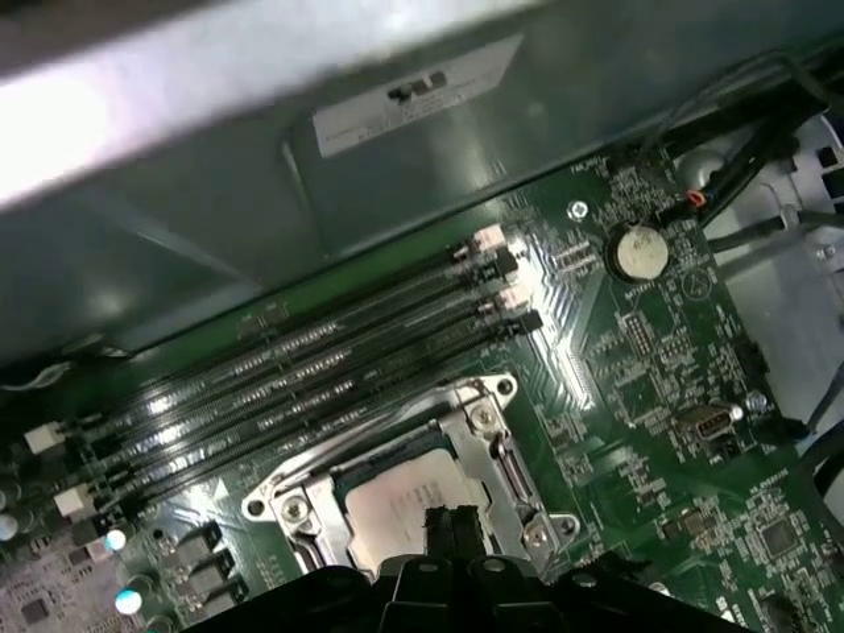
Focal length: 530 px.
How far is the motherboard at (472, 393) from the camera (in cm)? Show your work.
Real size ≈ 25.6 cm
Edge pixels: (48, 394), (770, 393)
Size in the image = √((770 - 48)² + (394 - 393)²) = 722 px
Distance from the camera = focal length × real size / size in the image = 530 × 25.6 / 722 = 18.8 cm
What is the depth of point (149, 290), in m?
0.118
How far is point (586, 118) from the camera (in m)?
0.135
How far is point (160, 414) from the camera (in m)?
0.170
